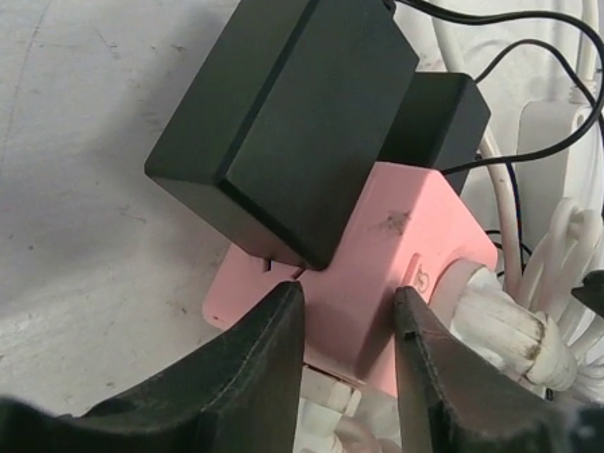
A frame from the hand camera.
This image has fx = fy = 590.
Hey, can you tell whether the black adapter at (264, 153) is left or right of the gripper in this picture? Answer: left
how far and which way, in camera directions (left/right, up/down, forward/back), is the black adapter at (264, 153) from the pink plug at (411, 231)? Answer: 3.5 cm to the left, 1.8 cm up, 1.8 cm back
